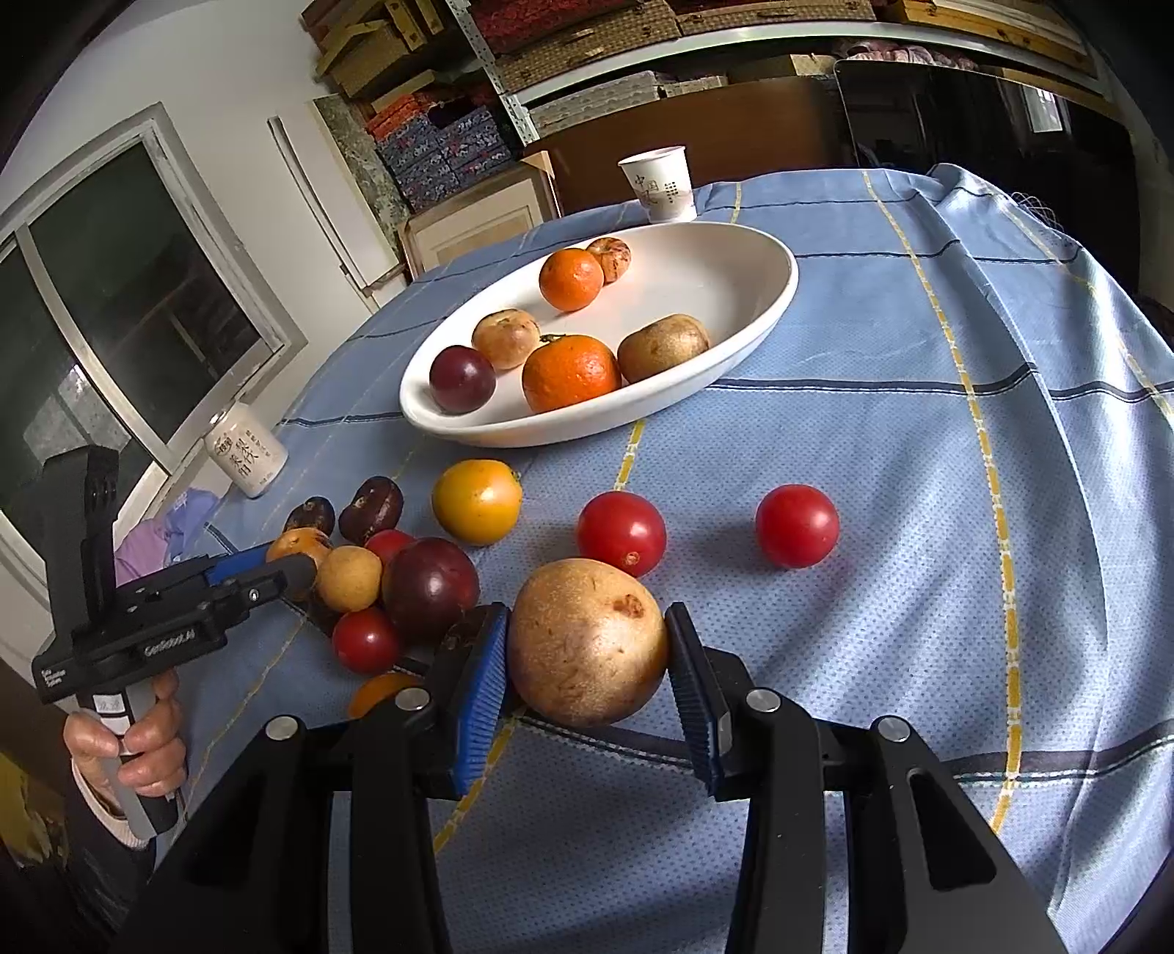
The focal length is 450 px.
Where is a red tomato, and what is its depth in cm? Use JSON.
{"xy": [621, 528], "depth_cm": 14.7}
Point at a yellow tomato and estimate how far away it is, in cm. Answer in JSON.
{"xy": [475, 494], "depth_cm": 17.8}
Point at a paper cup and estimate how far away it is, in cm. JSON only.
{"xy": [658, 177], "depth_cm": 36.9}
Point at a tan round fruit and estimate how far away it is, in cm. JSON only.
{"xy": [588, 637], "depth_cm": 10.2}
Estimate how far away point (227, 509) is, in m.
0.38
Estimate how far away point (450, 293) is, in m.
0.53
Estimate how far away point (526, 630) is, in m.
0.11
